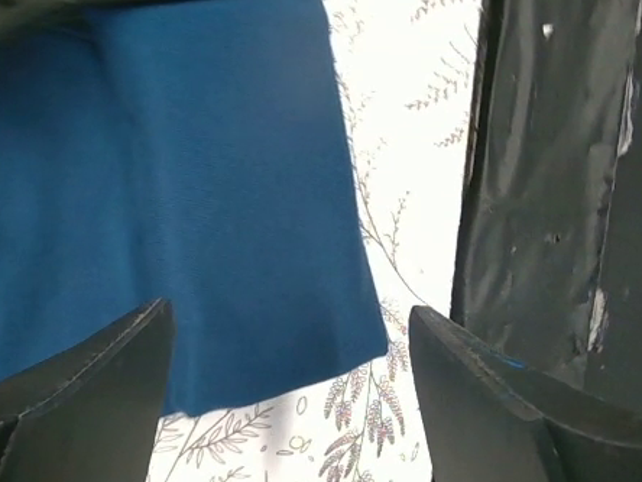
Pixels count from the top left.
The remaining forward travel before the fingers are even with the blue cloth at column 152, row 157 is 5cm.
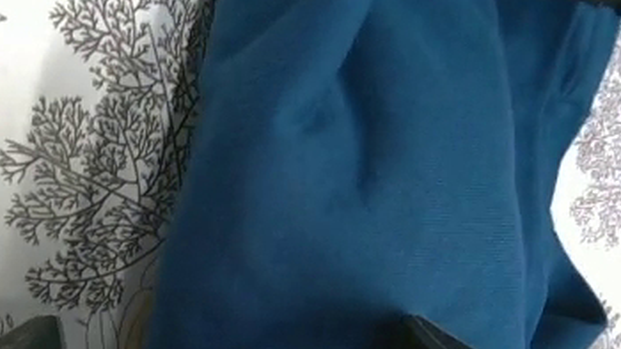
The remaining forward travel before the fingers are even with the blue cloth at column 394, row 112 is 3cm.
